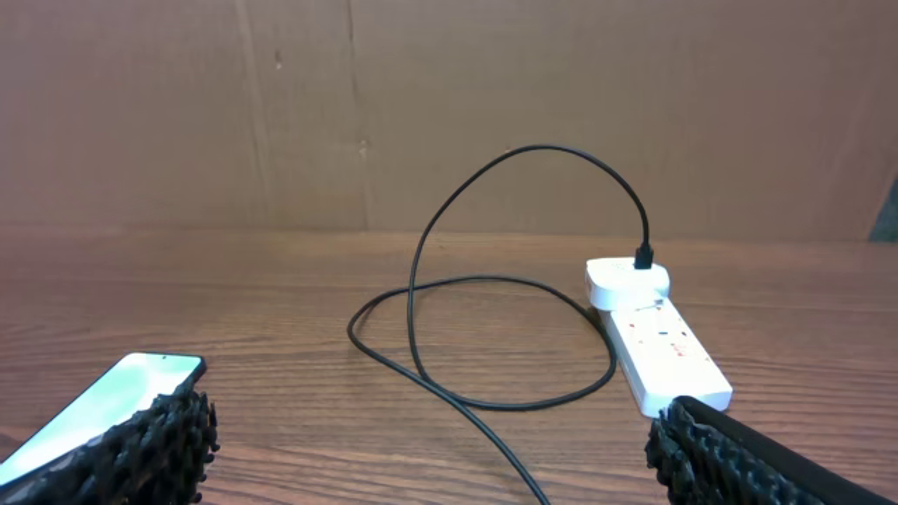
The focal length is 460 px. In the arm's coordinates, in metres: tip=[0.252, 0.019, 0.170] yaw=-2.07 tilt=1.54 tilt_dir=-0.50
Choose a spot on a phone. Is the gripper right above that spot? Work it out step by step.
Phone: pixel (145, 376)
Where the gripper would land: below the image
Offset right in the image ≈ -0.246 m
Offset up in the image ≈ 0.211 m
Image right, in the arm's axes = (cos(yaw), sin(yaw)) = (cos(-2.07), sin(-2.07)) = (-0.479, -0.878)
Image up, in the arm's axes = (-sin(yaw), cos(yaw)) = (0.878, -0.479)
Move = offset right × image right + offset up × image up = -0.246 × (-0.479, -0.878) + 0.211 × (0.878, -0.479) = (0.303, 0.115) m
New position = tip + move = (0.252, 0.019) + (0.303, 0.115) = (0.555, 0.134) m
Distance to move = √(0.303² + 0.115²) = 0.324 m
Lined up (within 0.02 m)? 0.324 ≥ 0.02, so no
